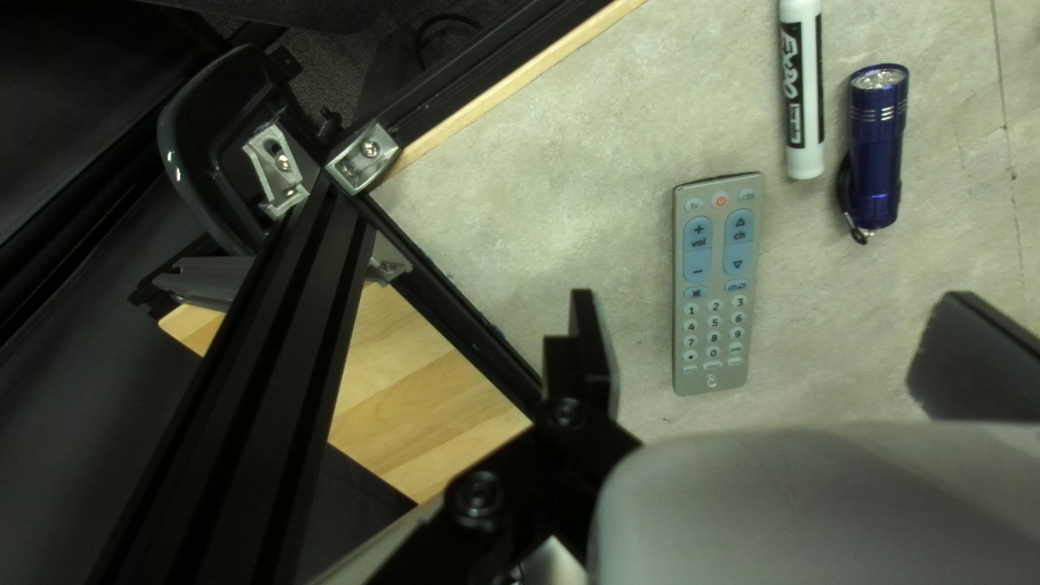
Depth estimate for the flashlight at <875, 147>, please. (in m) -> Approx. 0.294 m.
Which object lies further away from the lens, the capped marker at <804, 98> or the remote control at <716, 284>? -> The remote control.
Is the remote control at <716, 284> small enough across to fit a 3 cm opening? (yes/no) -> No.
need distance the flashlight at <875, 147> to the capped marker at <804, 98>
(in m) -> Approx. 0.050 m.
